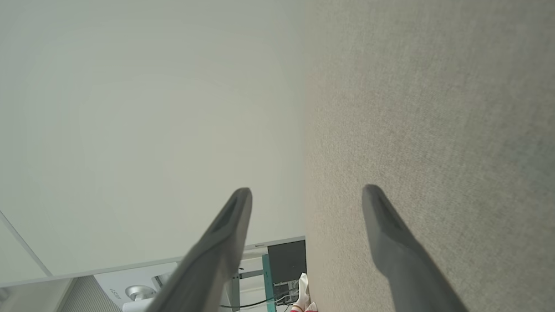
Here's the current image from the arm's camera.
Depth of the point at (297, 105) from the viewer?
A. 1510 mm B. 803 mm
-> B. 803 mm
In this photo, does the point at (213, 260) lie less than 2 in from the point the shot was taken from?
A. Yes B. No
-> B. No
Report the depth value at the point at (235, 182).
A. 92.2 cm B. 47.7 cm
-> A. 92.2 cm
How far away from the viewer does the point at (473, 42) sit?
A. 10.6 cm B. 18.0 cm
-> A. 10.6 cm
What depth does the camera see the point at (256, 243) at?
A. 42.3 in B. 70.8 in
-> A. 42.3 in
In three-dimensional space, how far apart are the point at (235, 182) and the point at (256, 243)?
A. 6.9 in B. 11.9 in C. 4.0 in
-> B. 11.9 in
